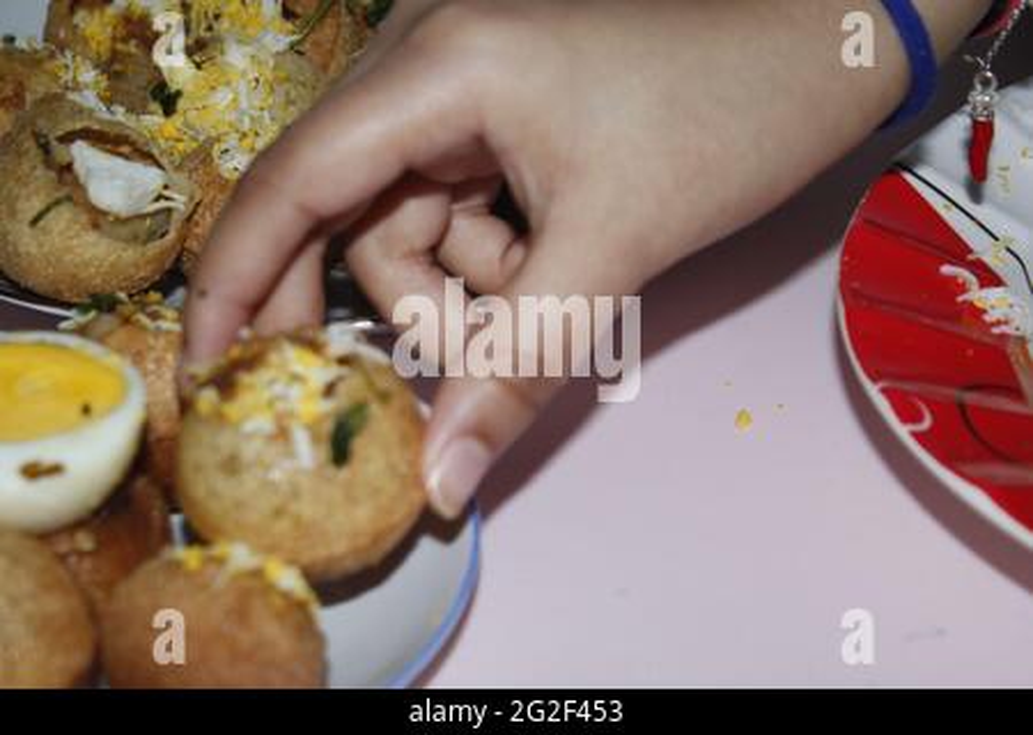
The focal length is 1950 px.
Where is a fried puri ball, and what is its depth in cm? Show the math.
Position in the image: (304, 453)
Edges: (191, 398), (421, 511)
Size in pixels = sqrt((421 - 191)^2 + (511 - 398)^2) = 256 px
True size: about 4.8 cm
Depth = focal length * true size / size in pixels = 1950 * 4.8 / 256 = 36.6 cm
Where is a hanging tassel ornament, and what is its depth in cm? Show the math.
Position in the image: (983, 125)
Edges: (979, 182), (985, 70)
Size in pixels = sqrt((985 - 979)^2 + (182 - 70)^2) = 112 px
True size: about 2.8 cm
Depth = focal length * true size / size in pixels = 1950 * 2.8 / 112 = 48.8 cm
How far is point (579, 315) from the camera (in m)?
0.395
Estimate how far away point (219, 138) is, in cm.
48.6
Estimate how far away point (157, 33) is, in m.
0.510
